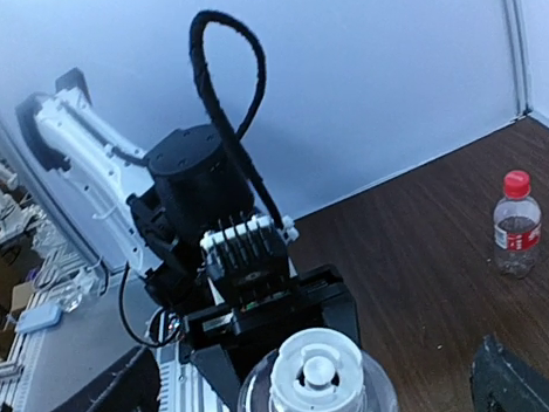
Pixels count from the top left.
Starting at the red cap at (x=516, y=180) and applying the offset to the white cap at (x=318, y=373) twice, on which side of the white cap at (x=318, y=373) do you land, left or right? Left.
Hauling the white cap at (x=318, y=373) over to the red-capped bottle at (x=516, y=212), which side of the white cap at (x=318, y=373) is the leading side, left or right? Right.
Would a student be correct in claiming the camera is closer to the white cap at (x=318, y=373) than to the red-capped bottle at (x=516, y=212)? Yes.
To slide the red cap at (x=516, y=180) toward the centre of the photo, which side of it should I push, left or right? Right.
